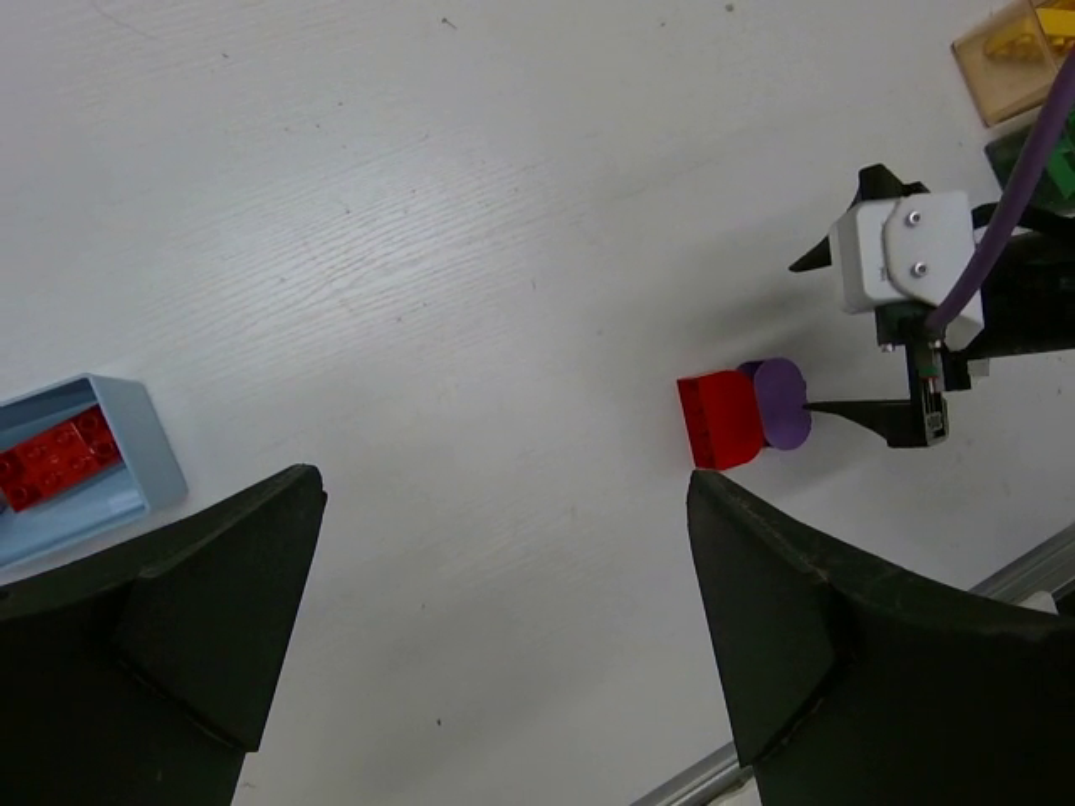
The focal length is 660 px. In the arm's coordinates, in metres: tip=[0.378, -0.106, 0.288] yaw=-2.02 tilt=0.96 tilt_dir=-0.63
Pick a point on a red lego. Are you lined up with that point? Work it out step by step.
Red lego: pixel (76, 449)
Going straight down, the gripper lands at: (409, 455)
Gap right in the image ≈ -0.180 m
Gap up in the image ≈ 0.003 m
Image right, in the arm's axes = (cos(yaw), sin(yaw)) = (cos(-2.02), sin(-2.02)) = (-0.434, -0.901)
Image up, in the arm's axes = (-sin(yaw), cos(yaw)) = (0.901, -0.434)
Move = gap right × image right + gap up × image up = -0.180 × (-0.434, -0.901) + 0.003 × (0.901, -0.434) = (0.081, 0.161) m
Goal = tip + move = (0.378, -0.106) + (0.081, 0.161) = (0.459, 0.055) m
Length of the move = √(0.081² + 0.161²) = 0.180 m
Lined up (within 0.02 m)? 0.180 ≥ 0.02, so no
